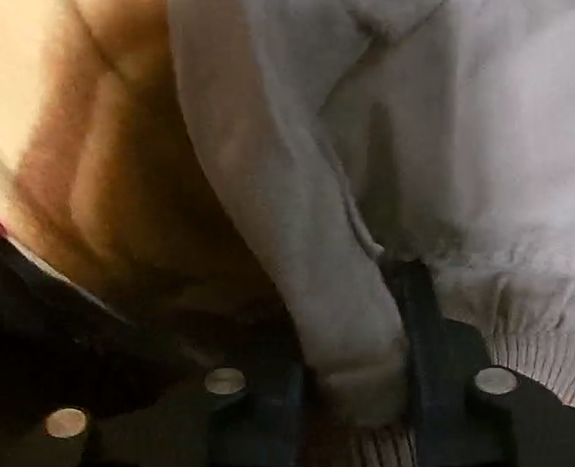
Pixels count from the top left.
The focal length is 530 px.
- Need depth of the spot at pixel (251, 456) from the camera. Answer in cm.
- 7 centimetres
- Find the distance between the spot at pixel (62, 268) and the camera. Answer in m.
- 0.12 metres
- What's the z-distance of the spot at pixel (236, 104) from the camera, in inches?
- 4 inches
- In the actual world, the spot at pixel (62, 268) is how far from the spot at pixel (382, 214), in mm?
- 78 millimetres
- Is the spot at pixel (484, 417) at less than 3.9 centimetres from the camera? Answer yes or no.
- No
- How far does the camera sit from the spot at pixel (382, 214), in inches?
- 4 inches
